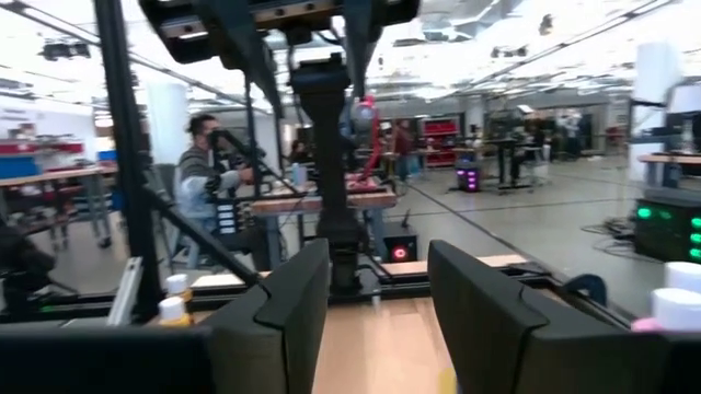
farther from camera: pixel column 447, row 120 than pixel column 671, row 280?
yes
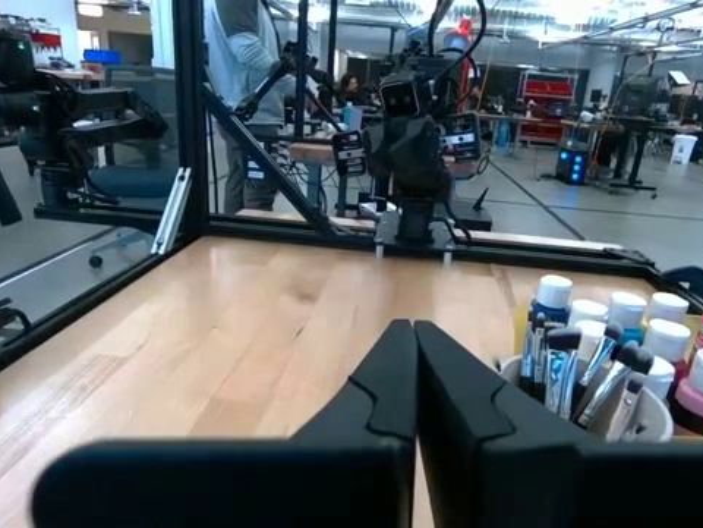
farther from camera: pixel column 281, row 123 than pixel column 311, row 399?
yes
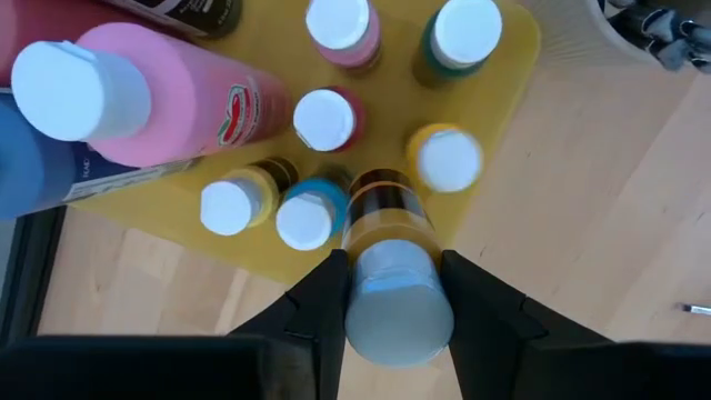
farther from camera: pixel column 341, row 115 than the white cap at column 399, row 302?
yes
